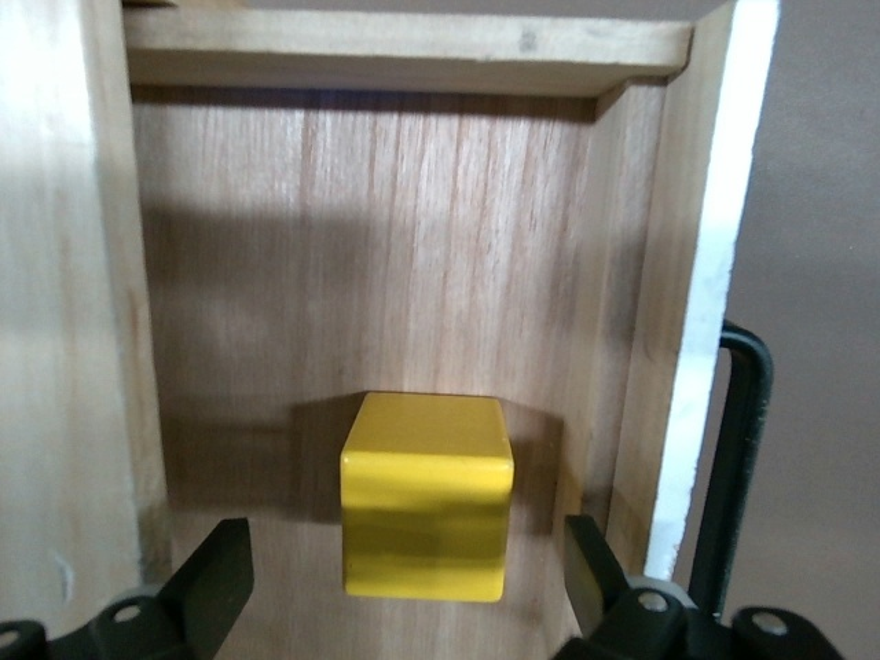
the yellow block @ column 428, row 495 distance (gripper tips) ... 2.8 centimeters
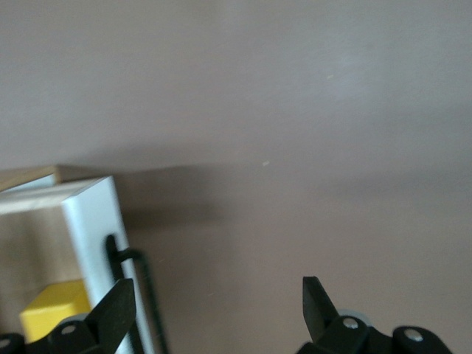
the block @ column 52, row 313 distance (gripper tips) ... 22.4 centimeters
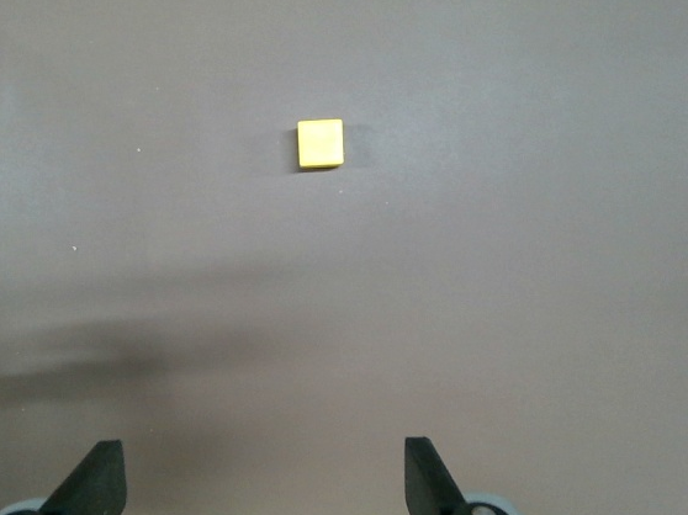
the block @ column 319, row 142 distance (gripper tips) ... 43.8 centimeters
